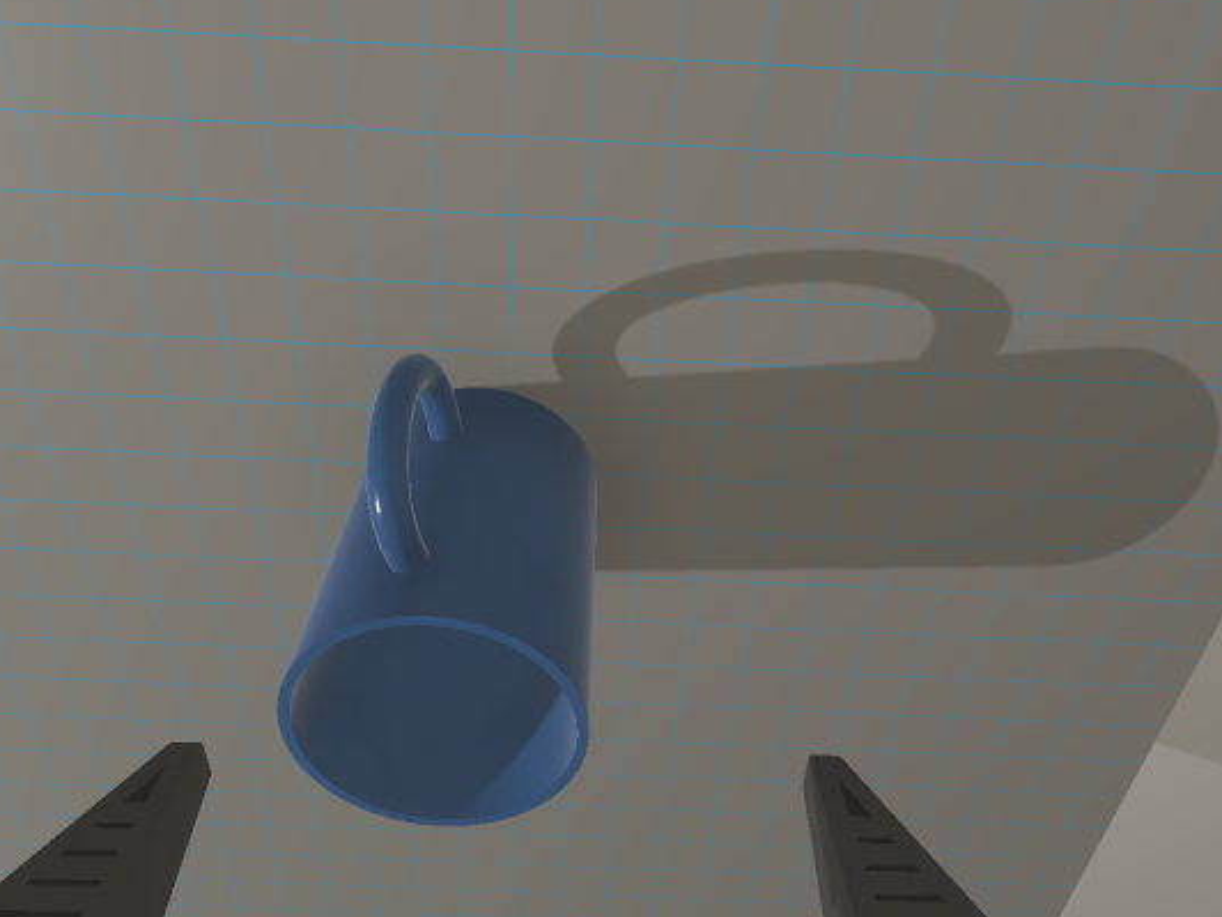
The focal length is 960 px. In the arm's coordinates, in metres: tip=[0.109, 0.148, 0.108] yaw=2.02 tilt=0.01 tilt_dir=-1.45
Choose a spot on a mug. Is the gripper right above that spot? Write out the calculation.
Mug: pixel (472, 571)
Going straight down, the gripper lands at: (566, 261)
Gap right in the picture ≈ -0.019 m
Gap up in the picture ≈ -0.045 m
Picture right, in the arm's axes = (cos(yaw), sin(yaw)) = (cos(2.02), sin(2.02)) = (-0.434, 0.901)
Picture up, in the arm's axes = (-sin(yaw), cos(yaw)) = (-0.901, -0.434)
Move = gap right × picture right + gap up × picture up = -0.019 × (-0.434, 0.901) + (-0.045) × (-0.901, -0.434) = (0.049, 0.002) m
Goal = tip + move = (0.109, 0.148) + (0.049, 0.002) = (0.158, 0.150) m
Length of the move = √(0.049² + 0.002²) = 0.049 m
Lined up (within 0.02 m)? 0.049 ≥ 0.02, so no
